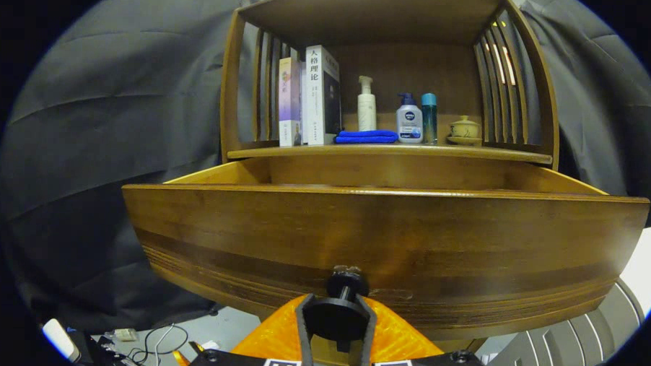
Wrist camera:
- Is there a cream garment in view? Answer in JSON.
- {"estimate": false}
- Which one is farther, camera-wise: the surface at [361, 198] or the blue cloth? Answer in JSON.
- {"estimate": "blue cloth"}
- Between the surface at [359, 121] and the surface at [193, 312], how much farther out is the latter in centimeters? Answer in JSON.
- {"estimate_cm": 31.4}
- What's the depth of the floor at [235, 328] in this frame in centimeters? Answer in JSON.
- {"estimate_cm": 82.0}
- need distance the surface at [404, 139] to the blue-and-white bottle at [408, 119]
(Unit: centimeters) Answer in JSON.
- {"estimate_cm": 5.6}
